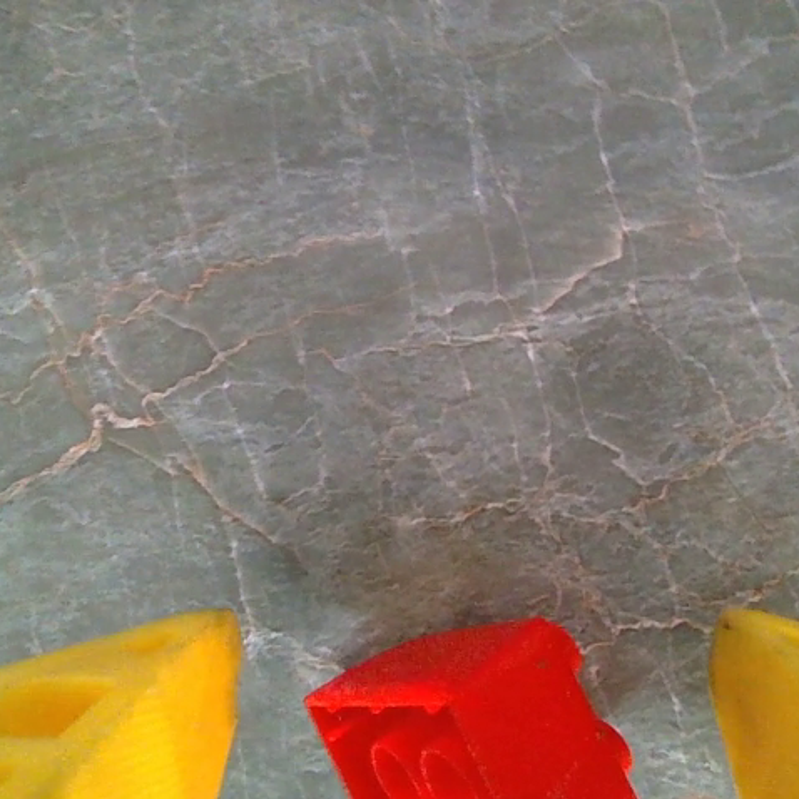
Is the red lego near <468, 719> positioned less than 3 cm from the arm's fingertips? Yes
